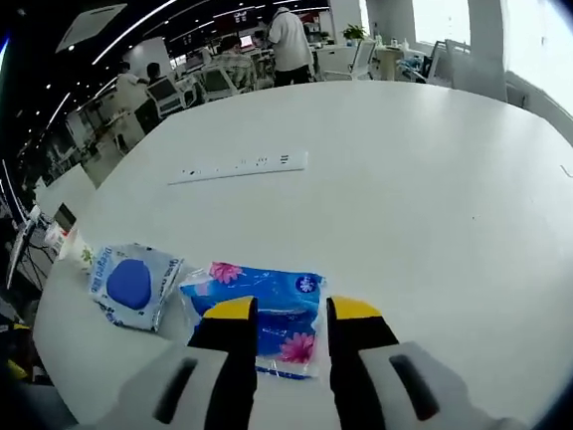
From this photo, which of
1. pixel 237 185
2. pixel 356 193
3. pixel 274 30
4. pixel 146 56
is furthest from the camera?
pixel 146 56

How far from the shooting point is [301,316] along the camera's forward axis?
17.2cm

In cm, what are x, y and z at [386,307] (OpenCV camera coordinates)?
(9.9, 9.3, 18.0)

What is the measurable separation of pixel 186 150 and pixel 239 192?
0.302m

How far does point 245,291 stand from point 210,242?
12.7 centimetres

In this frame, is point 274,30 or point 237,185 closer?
point 237,185

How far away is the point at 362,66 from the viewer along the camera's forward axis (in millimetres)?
1518

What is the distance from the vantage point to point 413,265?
201 mm

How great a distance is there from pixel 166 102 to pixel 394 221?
9.813ft

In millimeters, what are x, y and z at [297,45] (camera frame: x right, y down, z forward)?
(113, -1788, 1692)

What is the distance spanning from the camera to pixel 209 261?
26.1cm

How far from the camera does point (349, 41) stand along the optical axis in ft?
7.091

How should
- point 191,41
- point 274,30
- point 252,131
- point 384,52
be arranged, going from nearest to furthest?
point 252,131 → point 274,30 → point 384,52 → point 191,41

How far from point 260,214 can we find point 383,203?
175 mm

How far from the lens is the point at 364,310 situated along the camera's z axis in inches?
3.54

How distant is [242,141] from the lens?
47.5 centimetres

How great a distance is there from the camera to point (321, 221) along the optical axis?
0.271m

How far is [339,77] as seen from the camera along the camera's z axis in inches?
62.99

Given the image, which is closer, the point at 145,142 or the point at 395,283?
the point at 395,283

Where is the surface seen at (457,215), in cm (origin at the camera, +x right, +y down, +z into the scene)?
(23.9, 0.3, 22.5)

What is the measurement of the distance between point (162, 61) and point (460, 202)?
17.594 feet

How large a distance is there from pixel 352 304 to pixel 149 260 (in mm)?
291

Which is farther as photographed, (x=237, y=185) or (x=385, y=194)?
(x=237, y=185)
